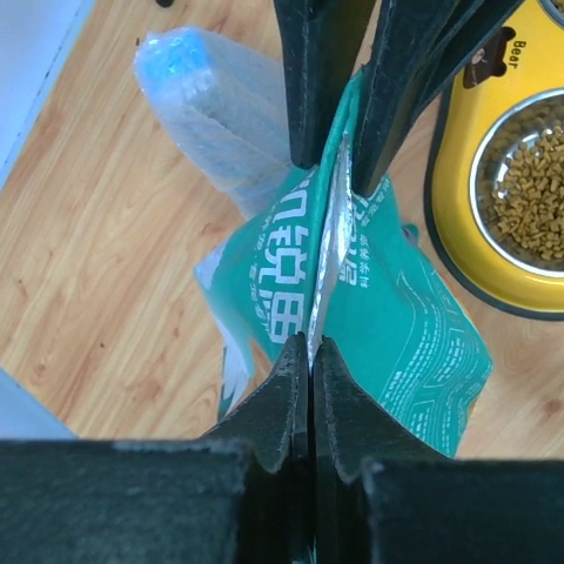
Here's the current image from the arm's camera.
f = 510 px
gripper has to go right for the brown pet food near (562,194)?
yes
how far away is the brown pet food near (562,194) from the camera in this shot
15.4 in
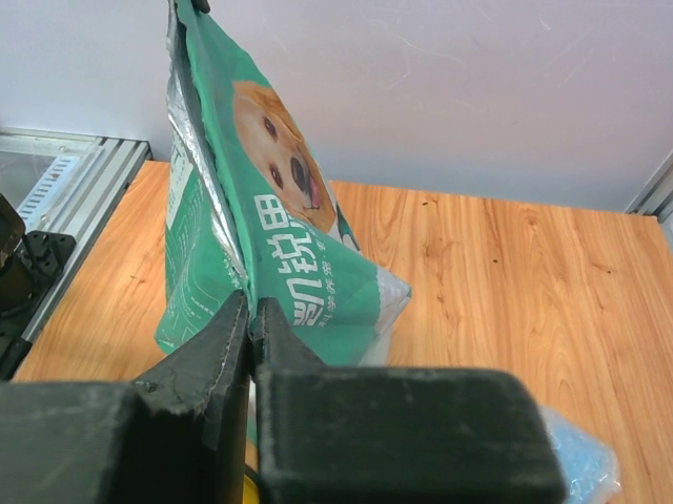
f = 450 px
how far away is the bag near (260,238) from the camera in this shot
7.1 in
